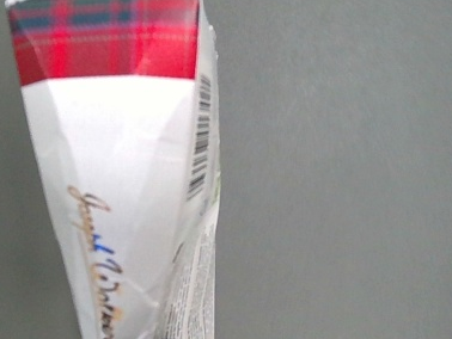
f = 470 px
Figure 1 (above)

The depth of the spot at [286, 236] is 32.0 cm.
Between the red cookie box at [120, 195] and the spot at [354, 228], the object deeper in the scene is the spot at [354, 228].
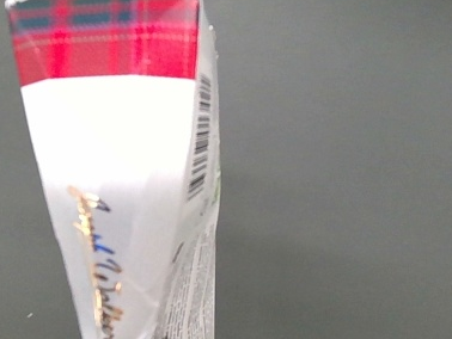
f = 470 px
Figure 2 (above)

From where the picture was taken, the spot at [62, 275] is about 53.2 cm away.
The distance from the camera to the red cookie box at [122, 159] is 9.4 cm.
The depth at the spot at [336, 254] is 54.6 cm.
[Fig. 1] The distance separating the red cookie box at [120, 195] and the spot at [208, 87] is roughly 3.4 cm.
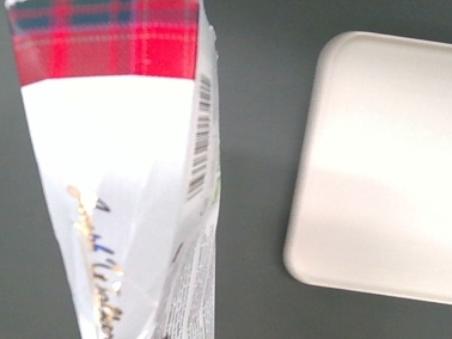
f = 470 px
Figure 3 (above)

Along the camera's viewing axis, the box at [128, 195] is 9.3 cm out.
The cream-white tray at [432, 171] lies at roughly 50.4 cm from the camera.
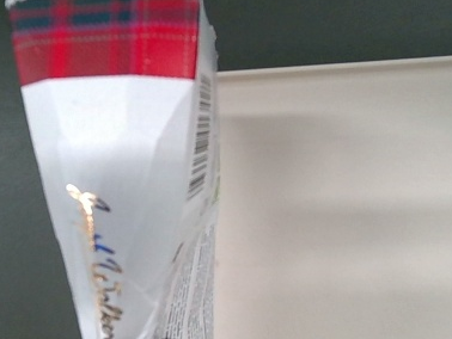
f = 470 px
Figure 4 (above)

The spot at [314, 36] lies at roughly 31.8 cm from the camera.
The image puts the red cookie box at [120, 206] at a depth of 9.2 cm.
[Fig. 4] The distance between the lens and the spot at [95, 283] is 9.1 cm.
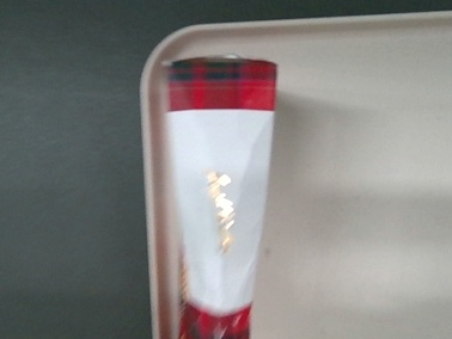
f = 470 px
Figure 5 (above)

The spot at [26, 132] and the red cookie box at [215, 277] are 16.9 cm apart.
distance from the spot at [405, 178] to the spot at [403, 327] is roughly 8.8 cm
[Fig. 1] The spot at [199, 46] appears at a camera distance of 9.5 cm.
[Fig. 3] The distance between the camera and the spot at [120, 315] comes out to 9.4 cm.
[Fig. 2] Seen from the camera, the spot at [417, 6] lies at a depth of 51.5 cm.
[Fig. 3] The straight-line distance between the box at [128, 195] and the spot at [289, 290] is 45.3 cm.
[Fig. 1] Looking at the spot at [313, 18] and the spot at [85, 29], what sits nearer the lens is the spot at [85, 29].
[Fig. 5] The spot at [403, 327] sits 27.4 cm from the camera.
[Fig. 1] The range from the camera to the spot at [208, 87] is 10.8 cm.
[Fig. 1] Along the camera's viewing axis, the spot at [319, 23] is 30.4 cm out.
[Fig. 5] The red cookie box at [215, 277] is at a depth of 16.6 cm.
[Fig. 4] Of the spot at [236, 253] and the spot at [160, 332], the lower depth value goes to the spot at [160, 332].
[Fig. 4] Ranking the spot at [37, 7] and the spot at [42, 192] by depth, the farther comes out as the spot at [42, 192].
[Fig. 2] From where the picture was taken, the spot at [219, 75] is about 51.2 cm away.
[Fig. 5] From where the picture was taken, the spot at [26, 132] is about 27.2 cm away.
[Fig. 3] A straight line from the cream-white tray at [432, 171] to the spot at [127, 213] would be 47.3 cm long.
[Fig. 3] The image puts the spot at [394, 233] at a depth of 51.1 cm.
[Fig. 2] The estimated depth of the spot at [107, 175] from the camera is 9.4 cm.
